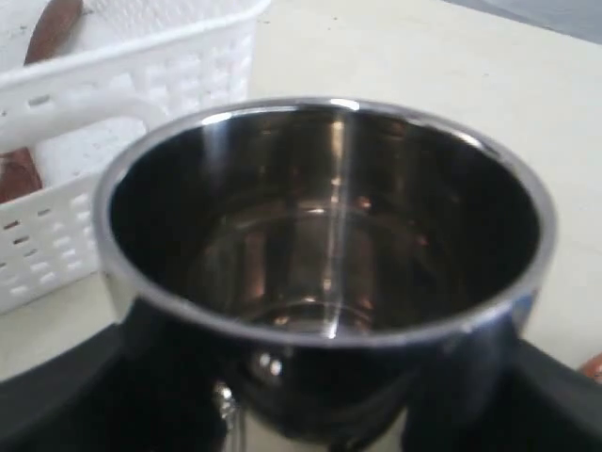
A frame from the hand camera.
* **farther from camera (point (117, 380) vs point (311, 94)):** Point (311, 94)
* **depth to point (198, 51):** 115 mm
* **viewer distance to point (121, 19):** 252 mm
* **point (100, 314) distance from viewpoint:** 151 mm
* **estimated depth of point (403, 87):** 250 mm
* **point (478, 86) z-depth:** 258 mm
